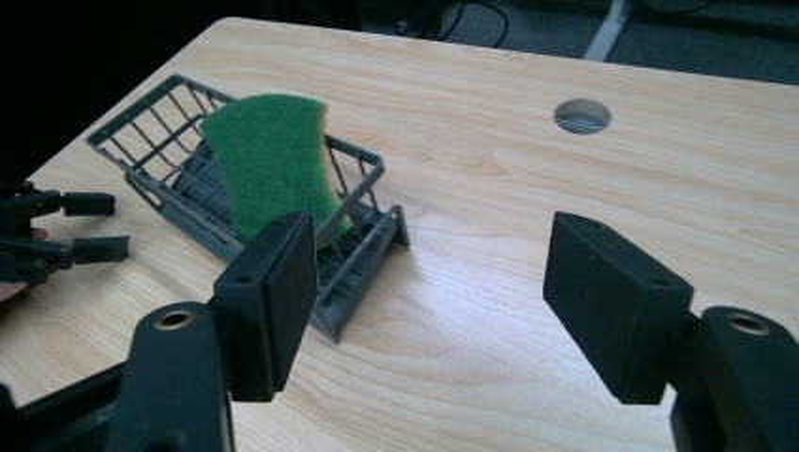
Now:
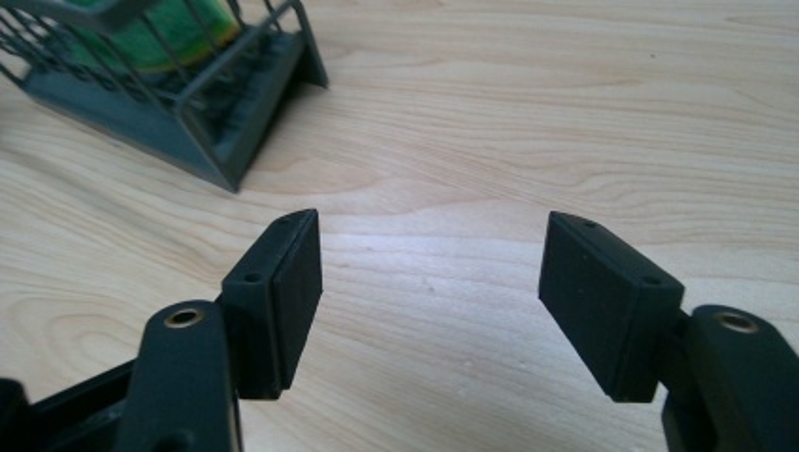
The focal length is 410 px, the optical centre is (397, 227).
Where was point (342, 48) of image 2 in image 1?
[419, 206]
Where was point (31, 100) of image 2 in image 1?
[163, 220]
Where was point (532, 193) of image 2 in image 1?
[572, 382]
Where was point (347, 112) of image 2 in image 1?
[425, 276]
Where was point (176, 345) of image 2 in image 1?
on the gripper
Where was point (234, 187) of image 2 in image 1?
[335, 338]
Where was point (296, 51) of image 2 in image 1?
[392, 233]
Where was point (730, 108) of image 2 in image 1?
hidden
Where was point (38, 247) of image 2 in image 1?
hidden
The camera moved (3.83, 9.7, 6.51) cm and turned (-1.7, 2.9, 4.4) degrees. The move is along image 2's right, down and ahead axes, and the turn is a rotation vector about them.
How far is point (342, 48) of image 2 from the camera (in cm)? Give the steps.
Same point in image 1: (419, 206)
Lens distortion: small
Corrected for the turn = (419, 206) rotated by (1.7, -2.9, -4.4) degrees = (396, 193)
Parallax in y = 193 - 48 = 145 px
Pixels from centre = 193 - 227 = -34 px
Depth = (focal length · move down - pixels from centre · move ahead) / parallax = (410 · 9.7 - (-34) · 6.51) / 145 = (3977 - (-221.34)) / 145 = 4198.34 / 145 = 29.0 cm
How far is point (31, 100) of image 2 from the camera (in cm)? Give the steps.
Same point in image 1: (163, 220)
Lens distortion: small
Corrected for the turn = (163, 220) rotated by (1.7, -2.9, -4.4) degrees = (134, 227)
Parallax in y = 227 - 100 = 127 px
Pixels from centre = 227 - 227 = 0 px
Depth = (focal length · move down - pixels from centre · move ahead) / parallax = (410 · 9.7 - 0 · 6.51) / 127 = (3977 - 0) / 127 = 3977 / 127 = 31.3 cm
